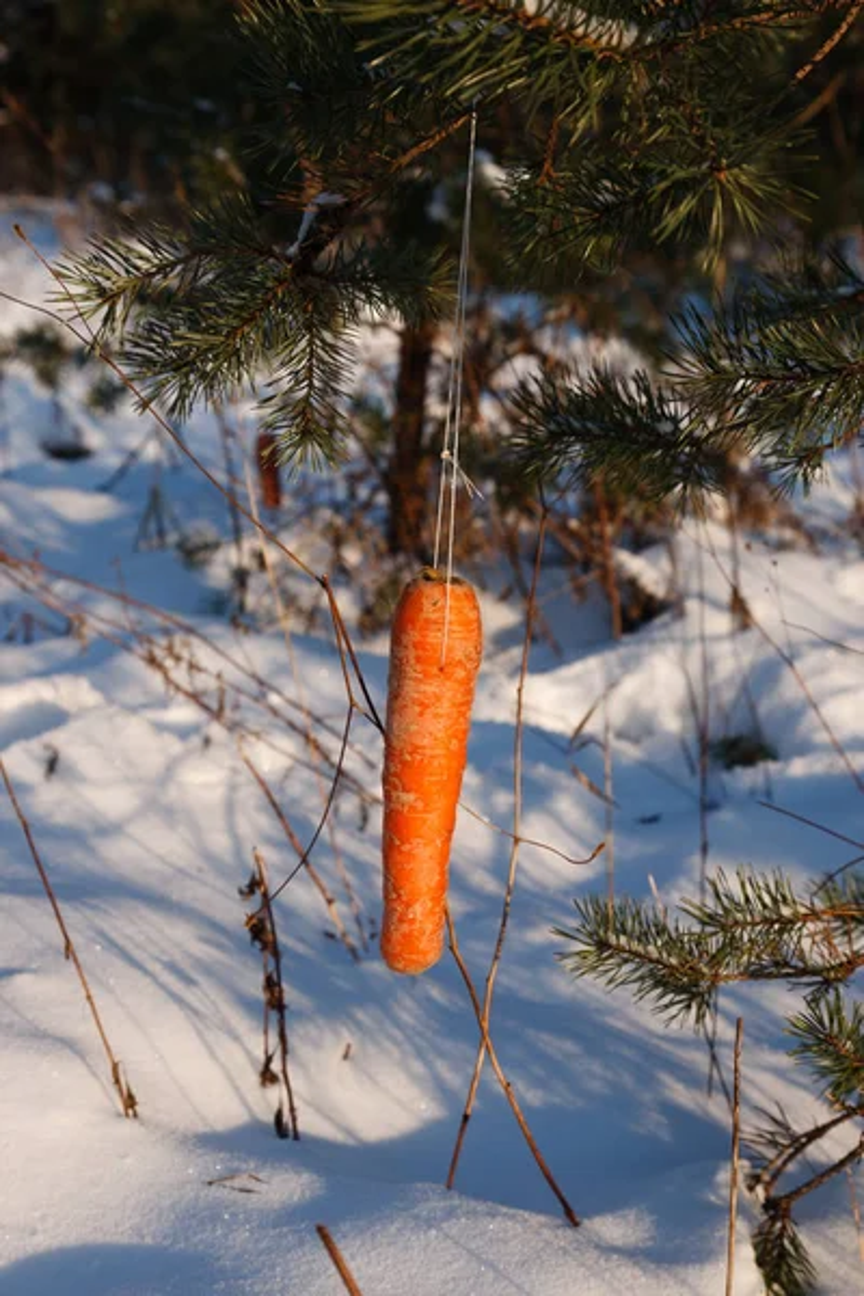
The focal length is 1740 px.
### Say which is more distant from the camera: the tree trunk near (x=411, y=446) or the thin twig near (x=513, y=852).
Of the tree trunk near (x=411, y=446) and the thin twig near (x=513, y=852), the one with the larger depth is the tree trunk.

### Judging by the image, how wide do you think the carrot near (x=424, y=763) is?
From the image, the width of the carrot near (x=424, y=763) is estimated at 3.5 centimetres.

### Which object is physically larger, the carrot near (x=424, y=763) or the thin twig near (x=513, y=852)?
Judging true size, the larger of the thin twig near (x=513, y=852) and the carrot near (x=424, y=763) is the thin twig.

